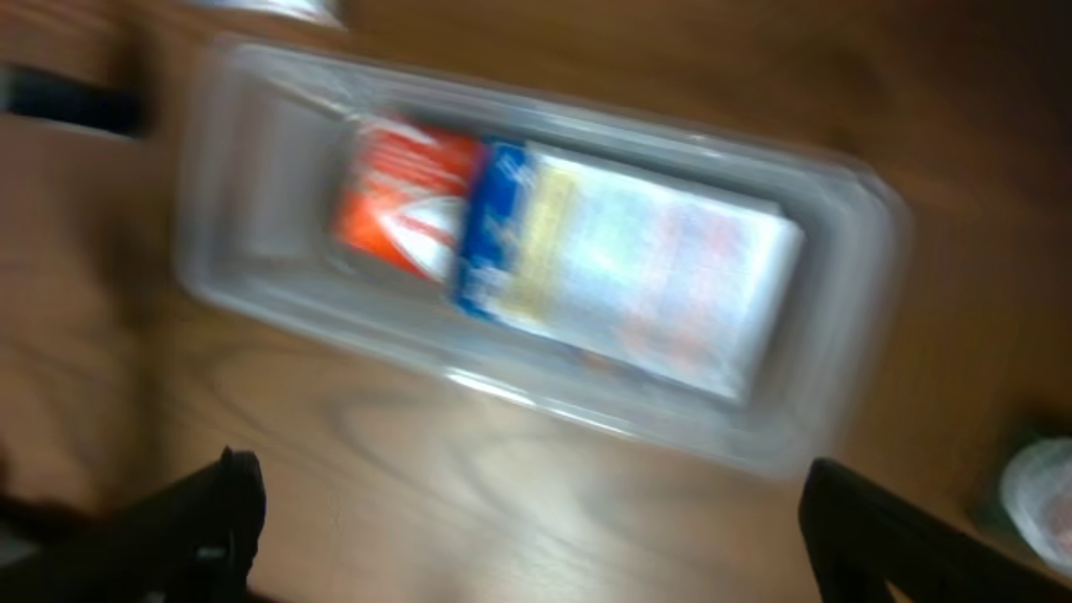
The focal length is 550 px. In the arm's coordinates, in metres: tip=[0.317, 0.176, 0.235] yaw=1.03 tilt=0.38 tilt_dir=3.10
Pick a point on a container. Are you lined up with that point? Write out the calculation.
Container: at (285, 99)
Where the gripper would land: (606, 325)
Gap right in the picture ~ -0.217 m
Gap up in the picture ~ 0.142 m
Picture right, in the arm's axes = (cos(yaw), sin(yaw)) = (cos(1.03), sin(1.03)) = (0.515, 0.857)
Picture up, in the arm's axes = (-sin(yaw), cos(yaw)) = (-0.857, 0.515)
Move = gap right * picture right + gap up * picture up = -0.217 * (0.515, 0.857) + 0.142 * (-0.857, 0.515) = (-0.233, -0.113) m
Target = tip + move = (0.317, 0.176) + (-0.233, -0.113) = (0.084, 0.063) m
Length of the move = sqrt((-0.233)**2 + (-0.113)**2) = 0.259 m
Lined up (within 0.02 m)? 0.259 >= 0.02, so no
